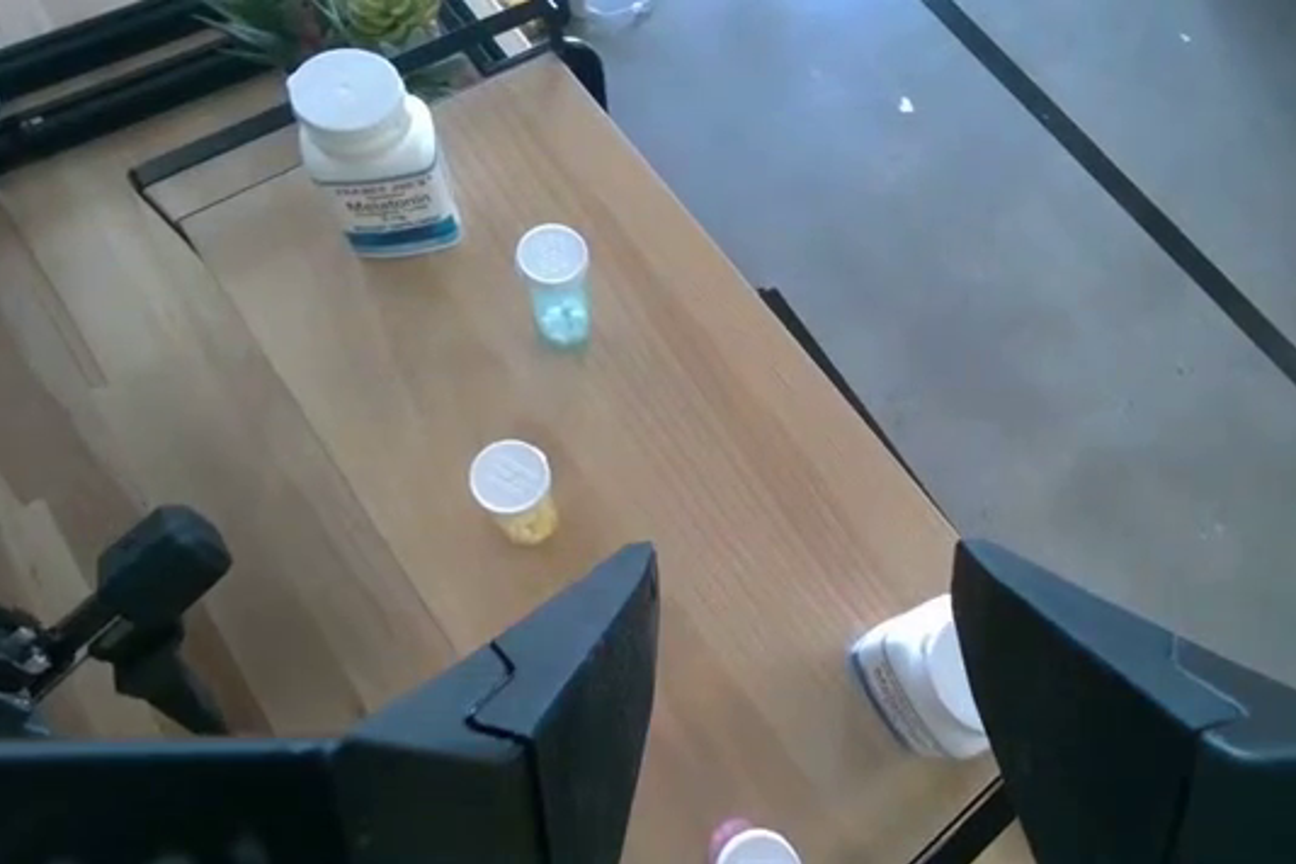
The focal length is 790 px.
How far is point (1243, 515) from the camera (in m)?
1.499
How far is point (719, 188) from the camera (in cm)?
160.1
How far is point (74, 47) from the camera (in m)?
0.520
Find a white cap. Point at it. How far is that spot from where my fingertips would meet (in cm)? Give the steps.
Where the fingertips would meet: at (820, 569), depth ≈ 10.9 cm
White cap: at (510, 469), depth ≈ 26.8 cm
Forward = object depth - fingertip depth = 26.8 - 10.9 = 15.9 cm
Right of the fingertips ≈ -9.0 cm
Down from the fingertips ≈ -0.7 cm
Distance = sqrt(forward^2 + right^2 + down^2) = sqrt(15.9^2 + (-9.0)^2 + (-0.7)^2) = 18.3 cm
